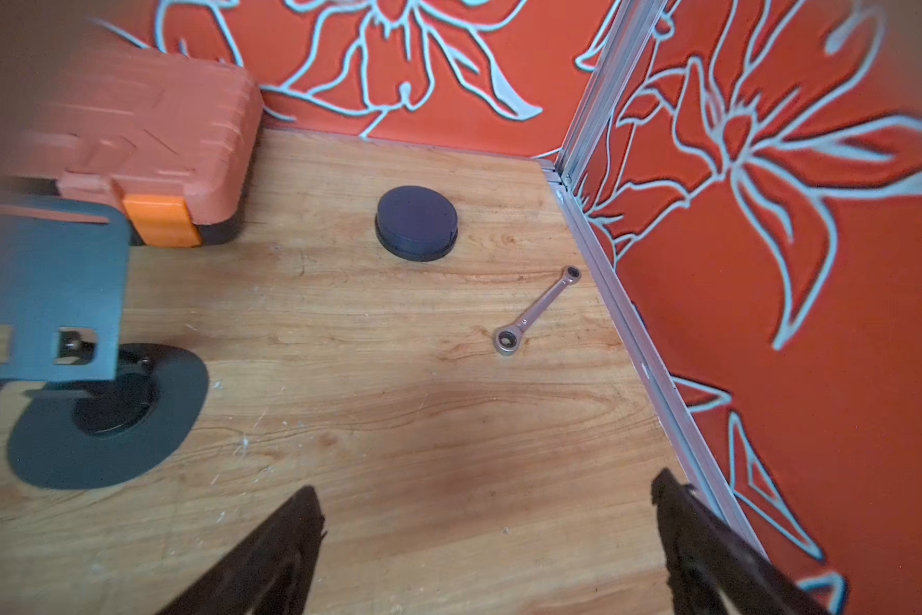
[INFO] L/R of the grey sheet-metal phone stand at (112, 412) w.r.t. gripper: Left
[INFO] gripper lateral delta to the dark round disc at (417, 215): 7.3 cm left
